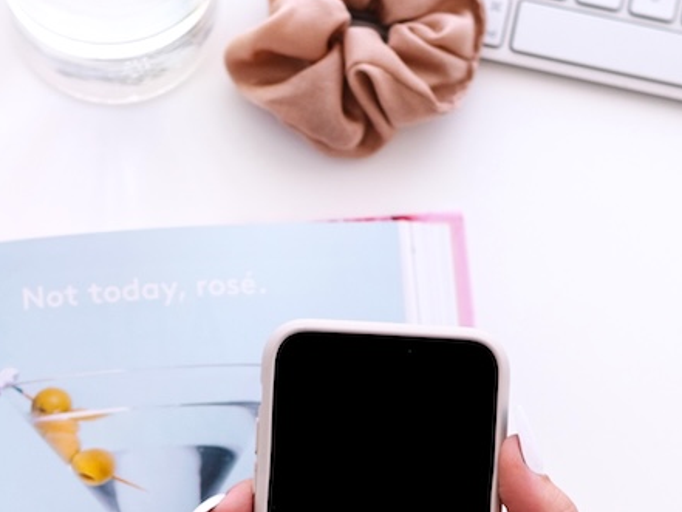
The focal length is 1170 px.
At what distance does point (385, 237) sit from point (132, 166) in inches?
5.0

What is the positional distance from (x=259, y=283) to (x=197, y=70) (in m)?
0.11

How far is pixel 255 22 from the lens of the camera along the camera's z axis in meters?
0.57

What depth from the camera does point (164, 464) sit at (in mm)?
525

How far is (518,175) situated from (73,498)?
10.1 inches

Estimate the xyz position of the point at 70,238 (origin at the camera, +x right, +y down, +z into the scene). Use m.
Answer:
(-0.12, -0.01, 0.53)

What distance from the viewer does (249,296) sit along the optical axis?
21.1 inches

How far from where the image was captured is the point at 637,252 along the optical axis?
56cm

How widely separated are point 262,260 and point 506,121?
0.14 metres

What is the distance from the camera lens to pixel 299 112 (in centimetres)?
54

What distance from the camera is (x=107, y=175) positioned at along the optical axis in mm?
557

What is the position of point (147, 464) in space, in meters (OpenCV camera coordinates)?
(-0.09, 0.09, 0.52)

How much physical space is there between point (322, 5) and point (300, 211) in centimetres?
10

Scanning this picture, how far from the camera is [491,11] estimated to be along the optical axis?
0.56 metres

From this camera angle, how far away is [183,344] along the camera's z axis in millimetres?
533

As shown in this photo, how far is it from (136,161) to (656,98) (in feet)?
0.84

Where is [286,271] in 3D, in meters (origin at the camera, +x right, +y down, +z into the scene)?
(-0.02, 0.01, 0.54)

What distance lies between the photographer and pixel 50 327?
0.53m
